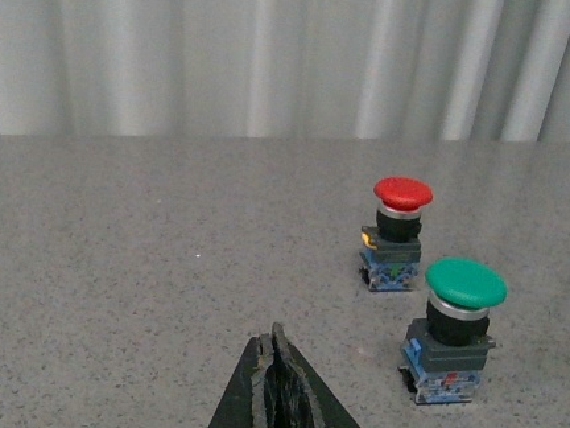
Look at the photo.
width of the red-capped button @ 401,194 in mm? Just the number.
37

